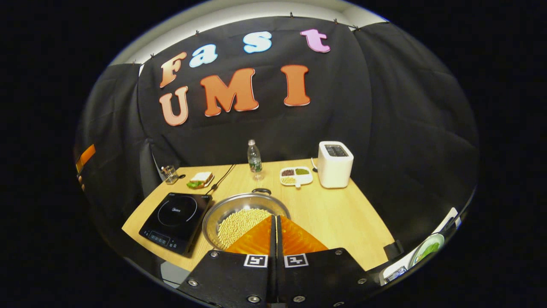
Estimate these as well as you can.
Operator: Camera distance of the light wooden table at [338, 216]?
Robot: 0.391 meters
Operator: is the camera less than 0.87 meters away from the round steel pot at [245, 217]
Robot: yes
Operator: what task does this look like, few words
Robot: Some kind of cooking or food prep
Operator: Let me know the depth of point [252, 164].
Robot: 0.638 meters
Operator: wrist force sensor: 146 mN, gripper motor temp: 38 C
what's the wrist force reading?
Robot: The wrist force sensor reads 146 mN.
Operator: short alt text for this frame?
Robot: Fisheye gripper view of a wooden table with kitchen items in front of a black curtain with colorful letters.
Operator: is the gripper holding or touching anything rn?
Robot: It doesn't appear to be holding anything, though the fingers overlap a metal bowl in view.
